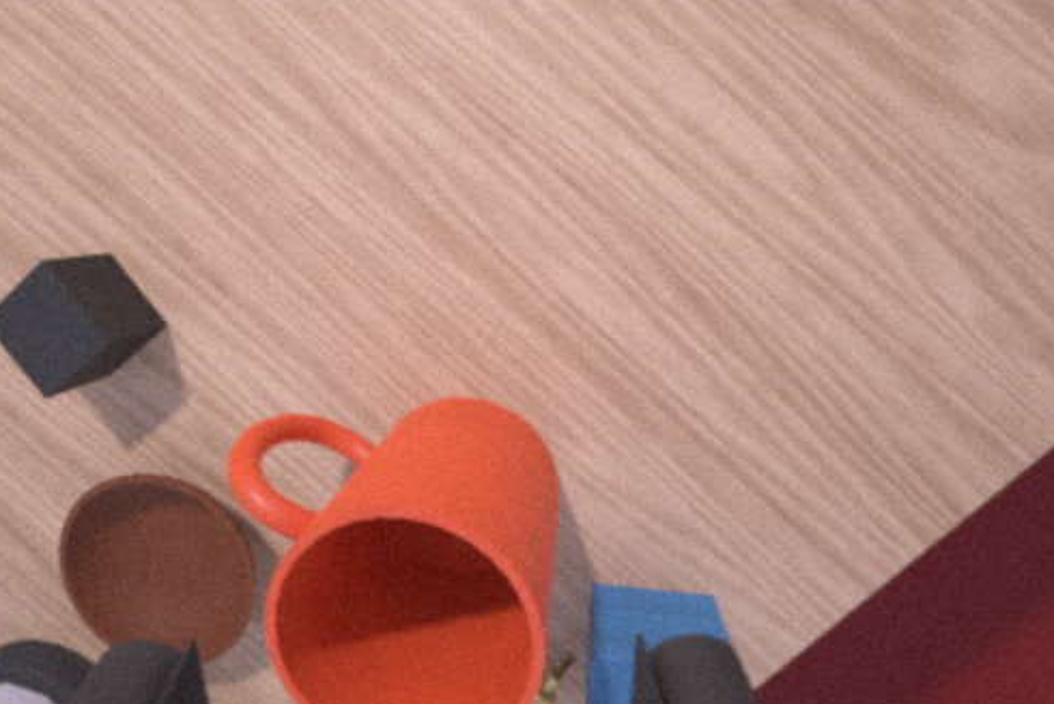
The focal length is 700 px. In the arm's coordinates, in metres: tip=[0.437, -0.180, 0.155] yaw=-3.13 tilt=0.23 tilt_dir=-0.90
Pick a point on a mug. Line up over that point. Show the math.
Mug: at (411, 593)
Spot straight below the gripper: (524, 373)
Error right in the image ≈ -0.041 m
Error up in the image ≈ -0.079 m
Image right, in the arm's axes = (cos(yaw), sin(yaw)) = (cos(-3.13), sin(-3.13)) = (-1.000, -0.012)
Image up, in the arm's axes = (-sin(yaw), cos(yaw)) = (0.012, -1.000)
Move = error right * image right + error up * image up = -0.041 * (-1.000, -0.012) + (-0.079) * (0.012, -1.000) = (0.040, 0.079) m
Goal = tip + move = (0.437, -0.180) + (0.040, 0.079) = (0.477, -0.101) m
Length of the move = sqrt(0.040^2 + 0.079^2) = 0.089 m
Already lined up (within 0.02 m)? 0.089 >= 0.02, so no
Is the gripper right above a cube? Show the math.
Cube: at (616, 659)
Spot straight below the gripper: (524, 373)
Error right in the image ≈ 0.035 m
Error up in the image ≈ -0.087 m
Image right, in the arm's axes = (cos(yaw), sin(yaw)) = (cos(-3.13), sin(-3.13)) = (-1.000, -0.012)
Image up, in the arm's axes = (-sin(yaw), cos(yaw)) = (0.012, -1.000)
Move = error right * image right + error up * image up = 0.035 * (-1.000, -0.012) + (-0.087) * (0.012, -1.000) = (-0.036, 0.087) m
Goal = tip + move = (0.437, -0.180) + (-0.036, 0.087) = (0.401, -0.093) m
Length of the move = sqrt((-0.036)^2 + 0.087^2) = 0.094 m
Lined up (within 0.02 m)? 0.094 >= 0.02, so no
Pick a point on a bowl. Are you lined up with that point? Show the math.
Bowl: at (158, 565)
Spot straight below the gripper: (524, 373)
Error right in the image ≈ -0.162 m
Error up in the image ≈ -0.089 m
Image right, in the arm's axes = (cos(yaw), sin(yaw)) = (cos(-3.13), sin(-3.13)) = (-1.000, -0.012)
Image up, in the arm's axes = (-sin(yaw), cos(yaw)) = (0.012, -1.000)
Move = error right * image right + error up * image up = -0.162 * (-1.000, -0.012) + (-0.089) * (0.012, -1.000) = (0.161, 0.091) m
Goal = tip + move = (0.437, -0.180) + (0.161, 0.091) = (0.598, -0.089) m
Length of the move = sqrt(0.161^2 + 0.091^2) = 0.185 m
Lined up (within 0.02 m)? 0.185 >= 0.02, so no
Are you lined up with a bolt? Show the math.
Bolt: at (551, 681)
Spot straight below the gripper: (524, 373)
Error right in the image ≈ 0.012 m
Error up in the image ≈ -0.127 m
Image right, in the arm's axes = (cos(yaw), sin(yaw)) = (cos(-3.13), sin(-3.13)) = (-1.000, -0.012)
Image up, in the arm's axes = (-sin(yaw), cos(yaw)) = (0.012, -1.000)
Move = error right * image right + error up * image up = 0.012 * (-1.000, -0.012) + (-0.127) * (0.012, -1.000) = (-0.014, 0.127) m
Goal = tip + move = (0.437, -0.180) + (-0.014, 0.127) = (0.423, -0.053) m
Length of the move = sqrt((-0.014)^2 + 0.127^2) = 0.128 m
Lined up (within 0.02 m)? 0.128 >= 0.02, so no
